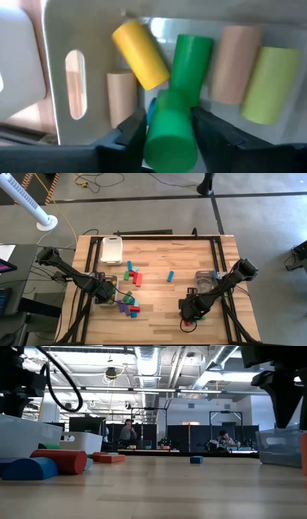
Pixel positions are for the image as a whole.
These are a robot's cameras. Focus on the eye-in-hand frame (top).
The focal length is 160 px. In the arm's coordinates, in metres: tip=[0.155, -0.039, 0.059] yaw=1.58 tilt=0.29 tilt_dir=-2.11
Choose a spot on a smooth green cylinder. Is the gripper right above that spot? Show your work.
Smooth green cylinder: pixel (170, 132)
Where the gripper would land: (169, 115)
Gap right in the picture ≈ 0.006 m
Gap up in the picture ≈ 0.004 m
Picture right, in the arm's axes = (cos(yaw), sin(yaw)) = (cos(1.58), sin(1.58)) = (-0.009, 1.000)
Picture up, in the arm's axes = (-sin(yaw), cos(yaw)) = (-1.000, -0.009)
Move = gap right × picture right + gap up × picture up = 0.006 × (-0.009, 1.000) + 0.004 × (-1.000, -0.009) = (-0.004, 0.006) m
Target = tip + move = (0.155, -0.039) + (-0.004, 0.006) = (0.151, -0.033) m
Length of the move = √((-0.004)² + 0.006²) = 0.007 m
Lined up (within 0.02 m)? 0.007 < 0.02, so yes
